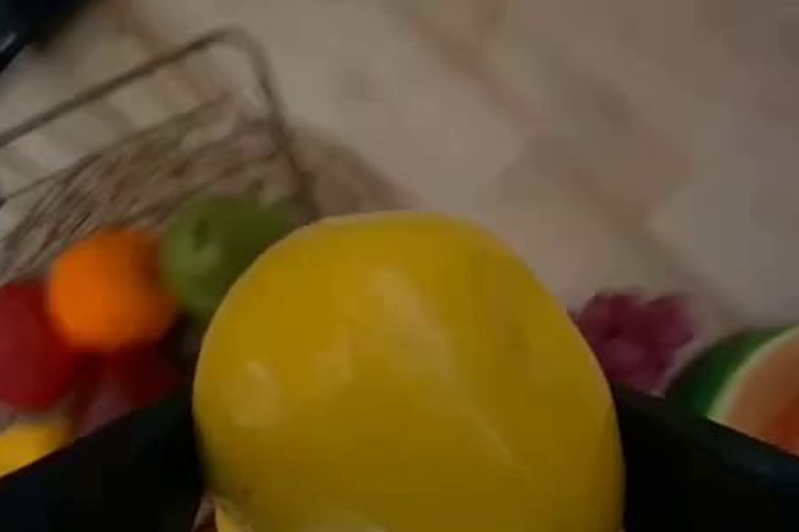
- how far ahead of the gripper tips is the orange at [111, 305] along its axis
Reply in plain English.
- 0.199 metres.
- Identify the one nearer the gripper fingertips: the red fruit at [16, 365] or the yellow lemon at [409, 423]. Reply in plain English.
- Nearer: the yellow lemon
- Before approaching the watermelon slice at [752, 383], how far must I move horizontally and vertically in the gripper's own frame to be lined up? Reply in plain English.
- It's 0.181 metres right and 0.073 metres down in the gripper's frame.
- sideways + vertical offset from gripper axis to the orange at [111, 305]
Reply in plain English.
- The in-plane displacement from the gripper axis to the orange at [111, 305] amounts to 0.148 metres left and 0.051 metres down.
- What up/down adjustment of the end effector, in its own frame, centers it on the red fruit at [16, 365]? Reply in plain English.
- In the tool frame, the vertical correction needed to align with the red fruit at [16, 365] is 0.086 metres down.
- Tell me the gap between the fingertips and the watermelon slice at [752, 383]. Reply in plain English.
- Distance is 0.246 metres.
